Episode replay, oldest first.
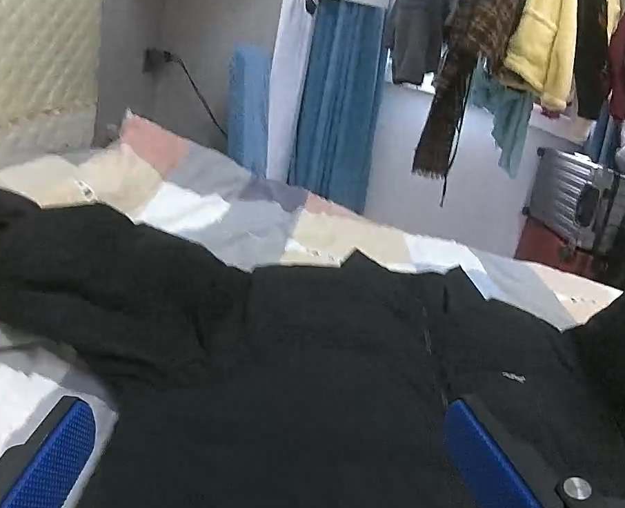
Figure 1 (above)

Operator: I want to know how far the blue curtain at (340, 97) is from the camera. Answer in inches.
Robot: Maybe 80.8 inches.
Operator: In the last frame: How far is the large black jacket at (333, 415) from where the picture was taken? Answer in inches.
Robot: Estimated at 13.0 inches.
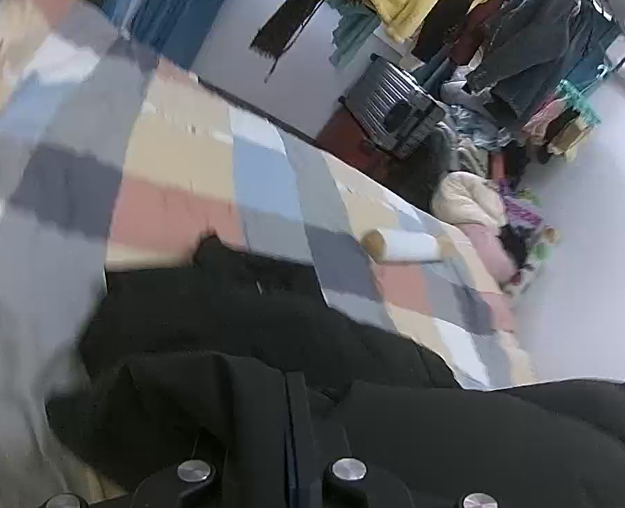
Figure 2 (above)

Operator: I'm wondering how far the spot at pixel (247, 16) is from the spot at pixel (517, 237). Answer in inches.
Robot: Around 78.5 inches.
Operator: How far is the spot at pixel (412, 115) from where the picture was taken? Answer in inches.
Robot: Its depth is about 85.6 inches.
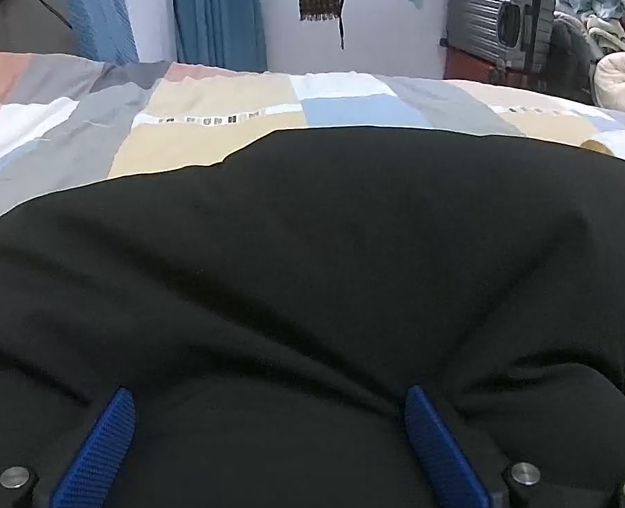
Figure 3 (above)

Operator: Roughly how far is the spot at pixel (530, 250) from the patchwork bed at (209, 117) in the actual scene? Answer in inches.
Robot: The distance is about 20.9 inches.
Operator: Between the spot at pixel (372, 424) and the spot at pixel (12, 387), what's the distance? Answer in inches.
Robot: 4.1 inches
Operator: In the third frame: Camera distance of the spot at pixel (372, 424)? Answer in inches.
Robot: It's roughly 4.1 inches from the lens.
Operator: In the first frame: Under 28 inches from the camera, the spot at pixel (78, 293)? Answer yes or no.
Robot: yes
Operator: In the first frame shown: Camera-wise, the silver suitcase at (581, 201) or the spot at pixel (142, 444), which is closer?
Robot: I'd say the spot at pixel (142, 444).
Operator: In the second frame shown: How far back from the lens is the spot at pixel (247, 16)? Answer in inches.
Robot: Somewhere near 85.2 inches.
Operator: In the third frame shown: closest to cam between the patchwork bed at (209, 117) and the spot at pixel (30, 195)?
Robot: The closer one is the spot at pixel (30, 195).
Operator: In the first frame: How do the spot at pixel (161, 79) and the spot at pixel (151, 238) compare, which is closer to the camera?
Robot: I'd say the spot at pixel (151, 238).
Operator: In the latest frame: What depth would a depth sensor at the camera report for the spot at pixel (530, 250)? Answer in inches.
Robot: Around 4.7 inches.
